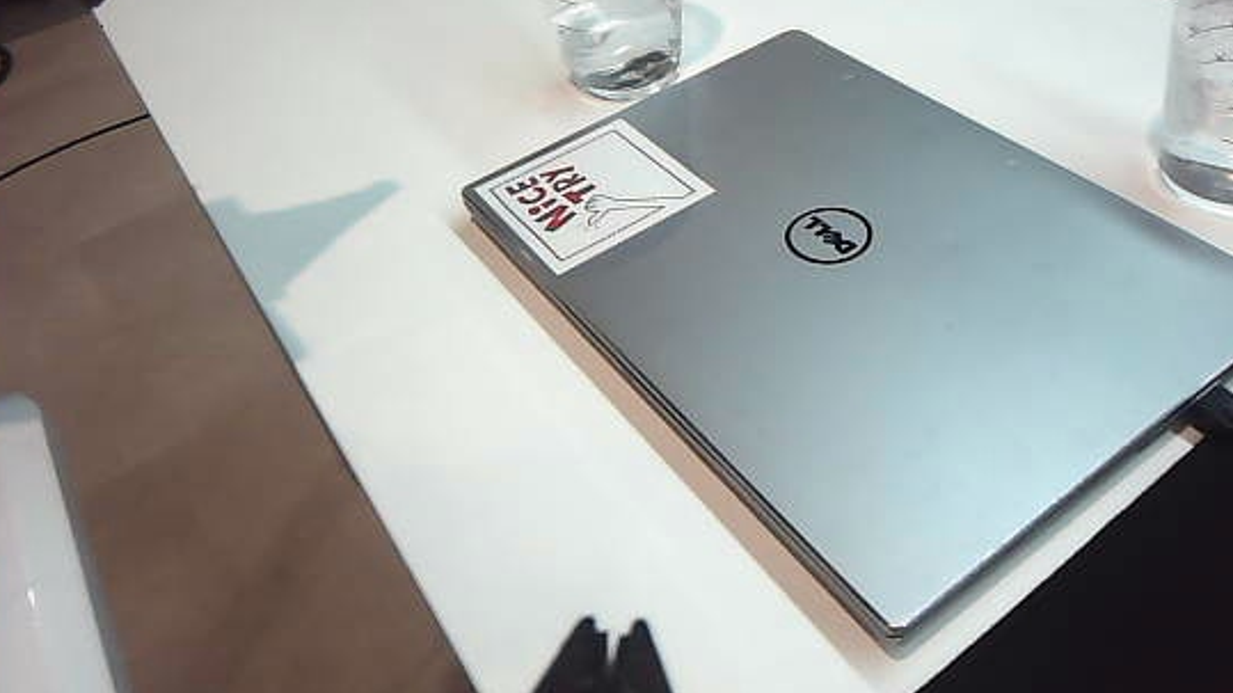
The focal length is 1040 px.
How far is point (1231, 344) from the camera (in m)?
0.412
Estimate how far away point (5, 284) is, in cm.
171.7
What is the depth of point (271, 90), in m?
0.677
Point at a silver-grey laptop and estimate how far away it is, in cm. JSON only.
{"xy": [909, 330], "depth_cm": 43.4}
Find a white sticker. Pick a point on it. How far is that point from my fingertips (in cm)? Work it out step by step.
Where the fingertips would meet: pixel (618, 664), depth ≈ 9.6 cm
White sticker: pixel (593, 193), depth ≈ 52.9 cm
Ahead = object depth - fingertip depth = 52.9 - 9.6 = 43.3 cm
Right of the fingertips ≈ -5.3 cm
Down from the fingertips ≈ -7.1 cm
Straight-line distance = √(ahead² + right² + down²) = √(43.3² + (-5.3)² + (-7.1)²) = 44.2 cm
